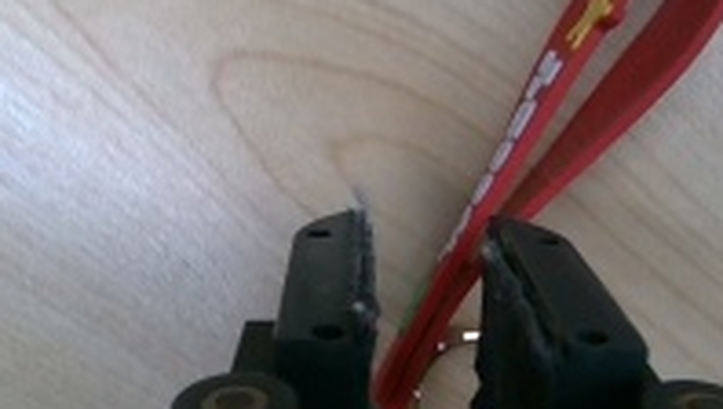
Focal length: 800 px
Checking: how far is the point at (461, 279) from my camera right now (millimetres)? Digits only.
101

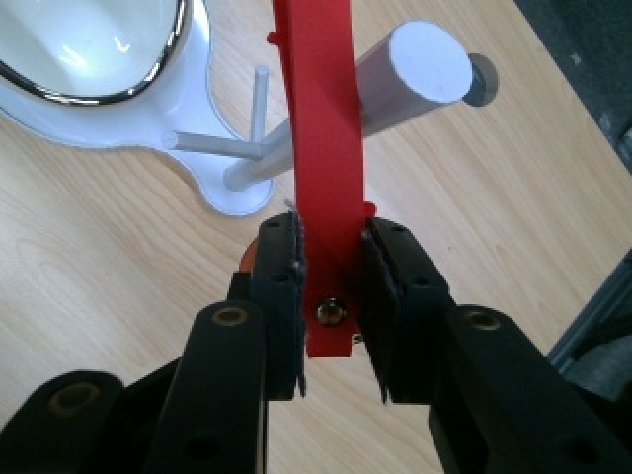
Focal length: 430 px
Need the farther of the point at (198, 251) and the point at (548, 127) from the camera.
point at (548, 127)

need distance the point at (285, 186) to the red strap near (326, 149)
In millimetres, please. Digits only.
265

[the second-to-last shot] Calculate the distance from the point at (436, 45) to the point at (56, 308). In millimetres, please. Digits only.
73

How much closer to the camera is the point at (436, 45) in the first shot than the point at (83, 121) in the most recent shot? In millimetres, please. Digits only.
169

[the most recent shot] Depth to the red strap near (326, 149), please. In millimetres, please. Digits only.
83

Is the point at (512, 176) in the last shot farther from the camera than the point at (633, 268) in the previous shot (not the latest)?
yes

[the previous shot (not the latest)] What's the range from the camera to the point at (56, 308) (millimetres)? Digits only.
127

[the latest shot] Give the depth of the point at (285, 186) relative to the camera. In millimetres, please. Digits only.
346

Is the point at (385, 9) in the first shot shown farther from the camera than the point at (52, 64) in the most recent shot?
no

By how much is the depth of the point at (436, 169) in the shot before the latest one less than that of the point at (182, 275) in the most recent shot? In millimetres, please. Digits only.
201

